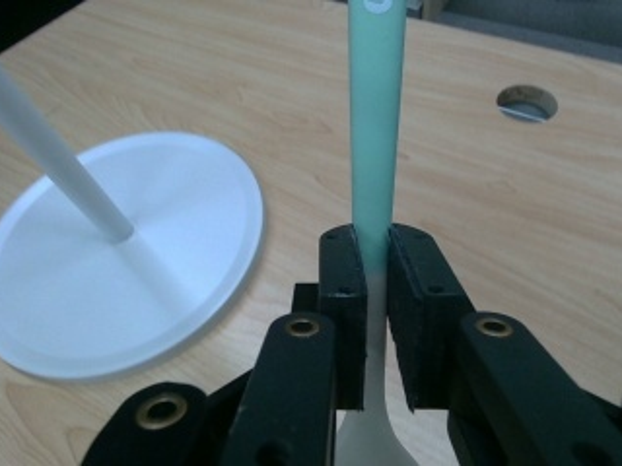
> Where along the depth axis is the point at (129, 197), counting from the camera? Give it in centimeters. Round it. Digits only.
33
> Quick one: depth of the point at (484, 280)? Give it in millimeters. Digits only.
262
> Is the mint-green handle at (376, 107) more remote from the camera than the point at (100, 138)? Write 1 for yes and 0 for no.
0
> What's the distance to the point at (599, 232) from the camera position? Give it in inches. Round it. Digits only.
11
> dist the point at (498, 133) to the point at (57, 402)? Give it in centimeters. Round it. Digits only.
36
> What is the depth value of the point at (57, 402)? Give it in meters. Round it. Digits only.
0.26
